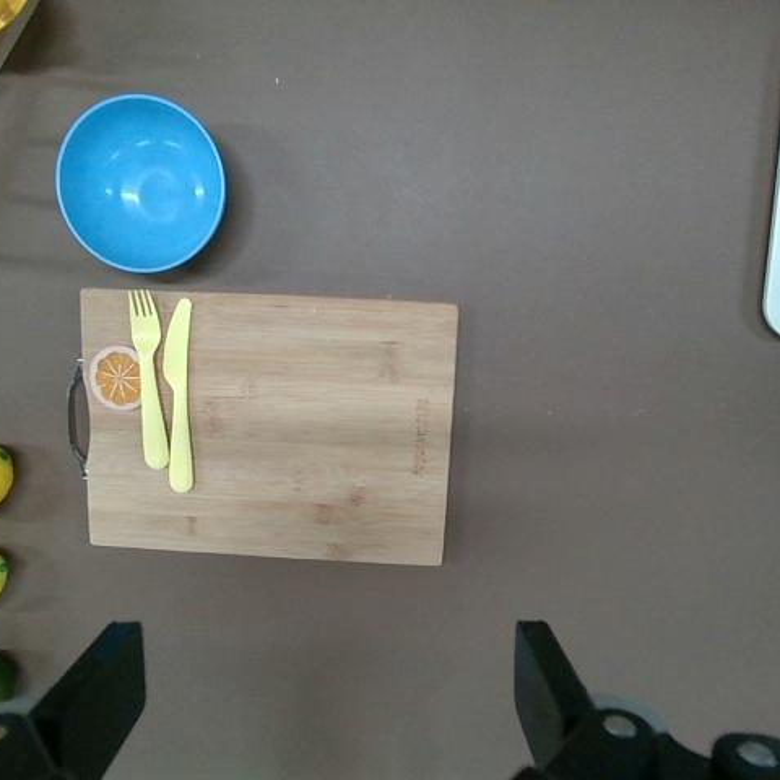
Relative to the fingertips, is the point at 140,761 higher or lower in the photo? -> lower
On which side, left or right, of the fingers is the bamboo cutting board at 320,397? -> left
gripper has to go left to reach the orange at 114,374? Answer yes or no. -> yes
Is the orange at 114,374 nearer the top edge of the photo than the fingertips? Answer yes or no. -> yes
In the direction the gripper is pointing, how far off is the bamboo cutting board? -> 38.6 centimetres
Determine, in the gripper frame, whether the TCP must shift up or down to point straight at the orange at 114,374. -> up
